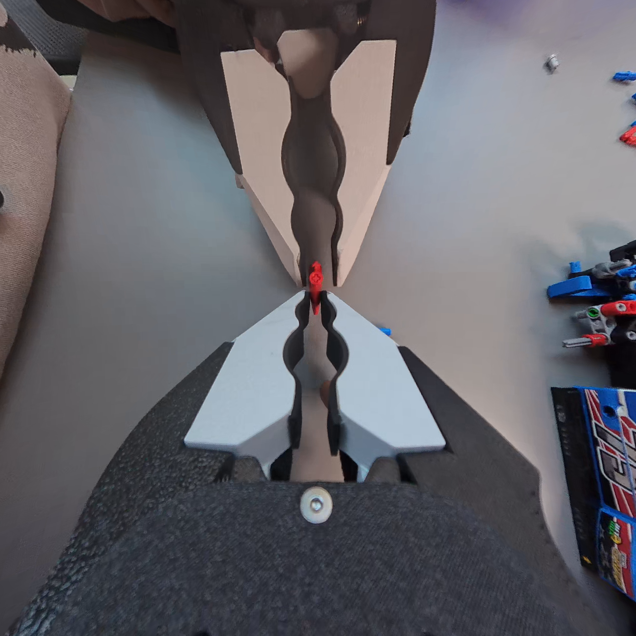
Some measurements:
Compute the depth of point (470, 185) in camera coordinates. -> About 18.8 cm
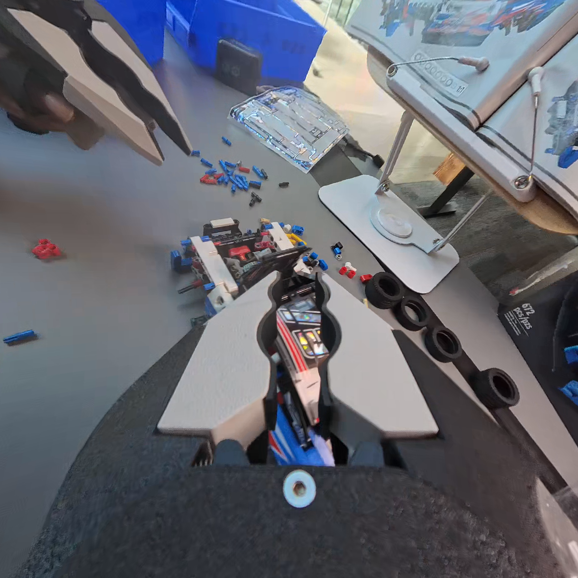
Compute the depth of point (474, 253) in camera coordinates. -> About 187.5 cm
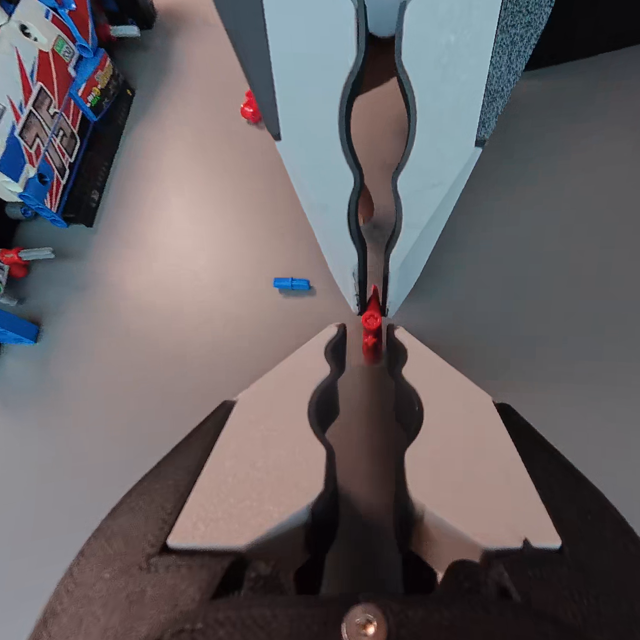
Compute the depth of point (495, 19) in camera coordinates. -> About 10.6 cm
